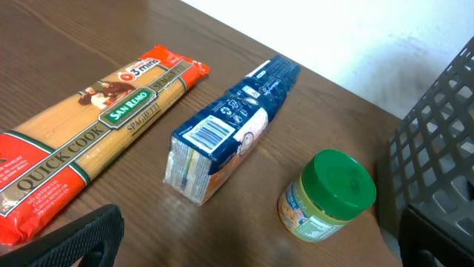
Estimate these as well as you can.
how big is the green-lidded jar lengthwise
10.0cm.

